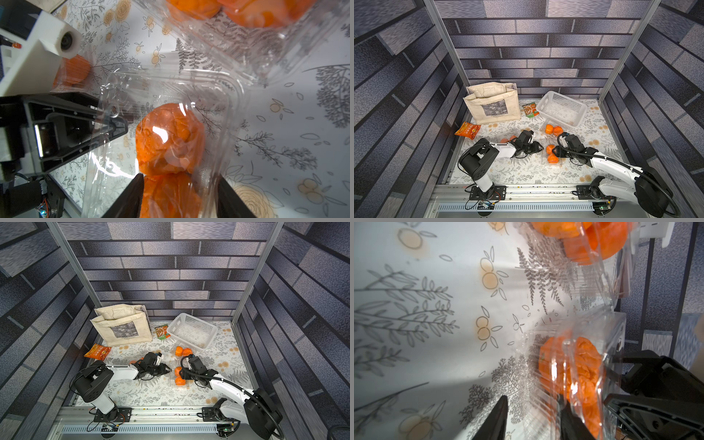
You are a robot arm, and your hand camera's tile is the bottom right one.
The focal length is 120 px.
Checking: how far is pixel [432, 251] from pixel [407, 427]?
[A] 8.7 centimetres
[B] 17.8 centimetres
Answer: [A]
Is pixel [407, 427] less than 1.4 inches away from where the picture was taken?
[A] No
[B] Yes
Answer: [A]
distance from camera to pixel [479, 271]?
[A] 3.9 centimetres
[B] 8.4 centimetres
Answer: [B]
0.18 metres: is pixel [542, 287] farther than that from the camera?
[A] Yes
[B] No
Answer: [B]
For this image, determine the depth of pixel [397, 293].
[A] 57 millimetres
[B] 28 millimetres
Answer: [A]
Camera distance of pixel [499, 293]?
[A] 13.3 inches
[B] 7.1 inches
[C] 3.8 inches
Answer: [C]
